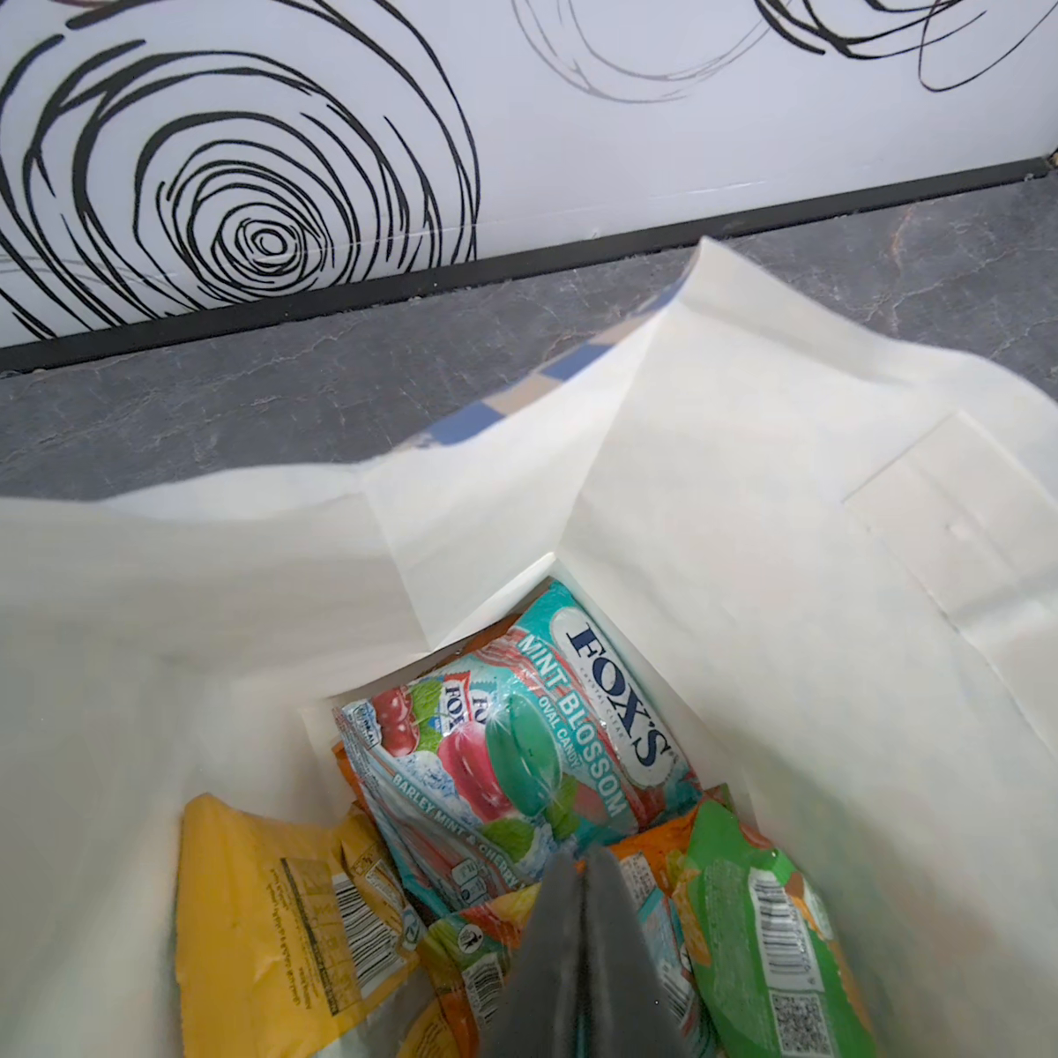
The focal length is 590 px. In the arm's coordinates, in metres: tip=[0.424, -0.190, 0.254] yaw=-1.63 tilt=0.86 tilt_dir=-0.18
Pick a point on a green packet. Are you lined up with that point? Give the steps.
Green packet: pixel (776, 986)
Spot straight below the gripper: (521, 828)
Error right in the picture ~ 0.092 m
Error up in the picture ~ -0.049 m
Picture right, in the arm's axes = (cos(yaw), sin(yaw)) = (cos(-1.63), sin(-1.63)) = (-0.059, -0.998)
Picture up, in the arm's axes = (-sin(yaw), cos(yaw)) = (0.998, -0.059)
Move = error right * picture right + error up * picture up = 0.092 * (-0.059, -0.998) + (-0.049) * (0.998, -0.059) = (-0.054, -0.089) m
New position = tip + move = (0.424, -0.190) + (-0.054, -0.089) = (0.370, -0.279) m
Length of the move = sqrt((-0.054)**2 + (-0.089)**2) = 0.104 m
Lined up (within 0.02 m)? 0.104 >= 0.02, so no
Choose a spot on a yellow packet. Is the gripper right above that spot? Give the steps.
Yellow packet: pixel (300, 927)
Spot straight below the gripper: (521, 828)
Error right in the picture ~ -0.072 m
Error up in the picture ~ -0.022 m
Picture right, in the arm's axes = (cos(yaw), sin(yaw)) = (cos(-1.63), sin(-1.63)) = (-0.059, -0.998)
Picture up, in the arm's axes = (-sin(yaw), cos(yaw)) = (0.998, -0.059)
Move = error right * picture right + error up * picture up = -0.072 * (-0.059, -0.998) + (-0.022) * (0.998, -0.059) = (-0.018, 0.073) m
New position = tip + move = (0.424, -0.190) + (-0.018, 0.073) = (0.406, -0.117) m
Length of the move = sqrt((-0.018)**2 + 0.073**2) = 0.075 m
Lined up (within 0.02 m)? 0.075 >= 0.02, so no
